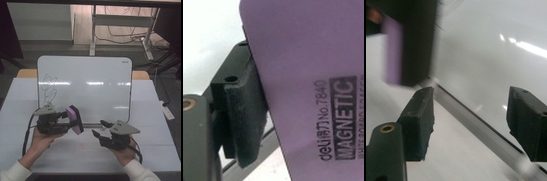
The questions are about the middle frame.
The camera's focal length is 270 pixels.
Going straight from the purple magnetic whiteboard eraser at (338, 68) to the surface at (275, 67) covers 0.8 inches.
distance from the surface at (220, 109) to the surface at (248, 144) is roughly 0.5 inches
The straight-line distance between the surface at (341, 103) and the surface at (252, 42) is 1.5 inches.
